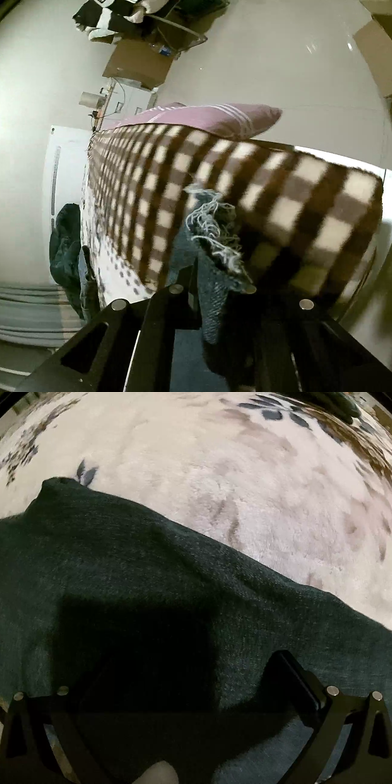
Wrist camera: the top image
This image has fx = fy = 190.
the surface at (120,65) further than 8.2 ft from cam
no

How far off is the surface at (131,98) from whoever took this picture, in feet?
4.4 ft

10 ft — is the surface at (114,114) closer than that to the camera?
yes

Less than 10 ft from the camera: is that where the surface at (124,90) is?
yes

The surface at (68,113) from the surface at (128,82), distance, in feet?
2.0 ft

